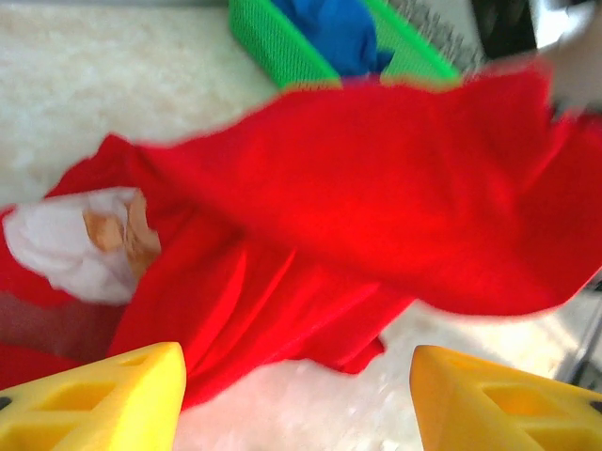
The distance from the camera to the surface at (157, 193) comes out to 0.168 m.
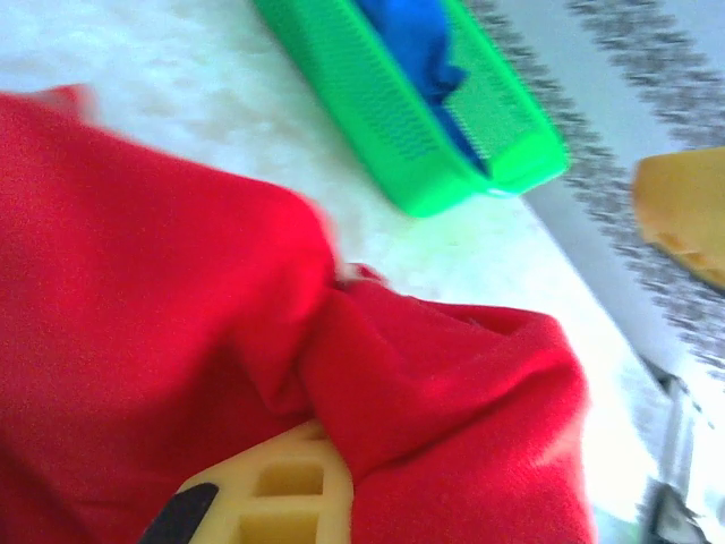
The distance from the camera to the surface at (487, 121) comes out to 0.551 m.
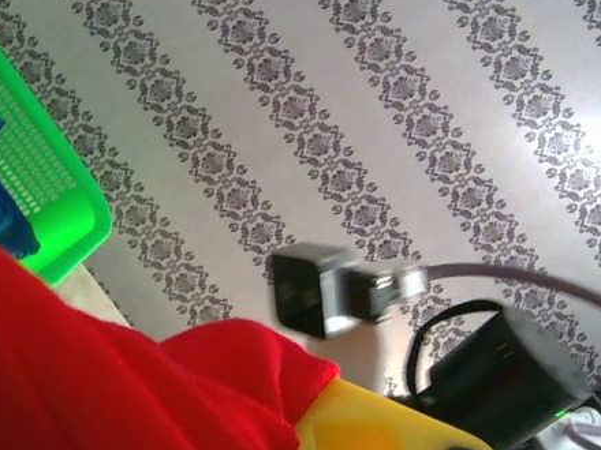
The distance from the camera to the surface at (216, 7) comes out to 0.672 m.
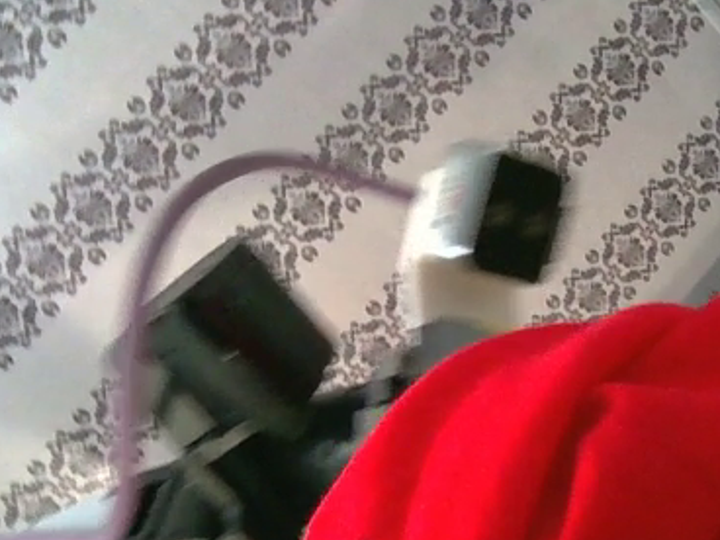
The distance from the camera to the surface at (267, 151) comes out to 0.692 m.
